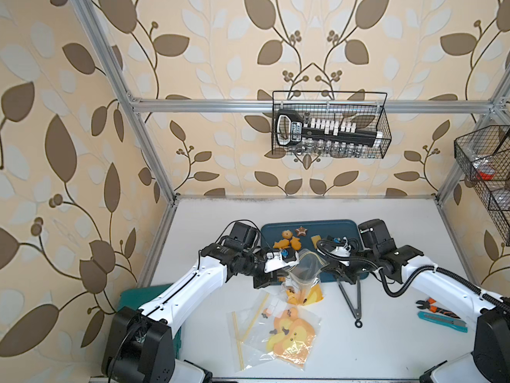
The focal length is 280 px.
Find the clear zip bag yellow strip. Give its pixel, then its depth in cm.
(252, 325), 88.3 cm
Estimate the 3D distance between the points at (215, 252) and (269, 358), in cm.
39.6
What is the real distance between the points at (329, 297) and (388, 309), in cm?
19.0
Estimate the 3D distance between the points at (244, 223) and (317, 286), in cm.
33.3
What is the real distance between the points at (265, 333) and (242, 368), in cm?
11.4
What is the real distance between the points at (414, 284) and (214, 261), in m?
0.410
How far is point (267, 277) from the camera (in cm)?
72.4
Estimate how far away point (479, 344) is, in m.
0.462
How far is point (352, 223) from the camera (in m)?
1.133
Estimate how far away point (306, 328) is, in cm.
85.9
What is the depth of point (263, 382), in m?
0.785
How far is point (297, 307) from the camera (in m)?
0.913
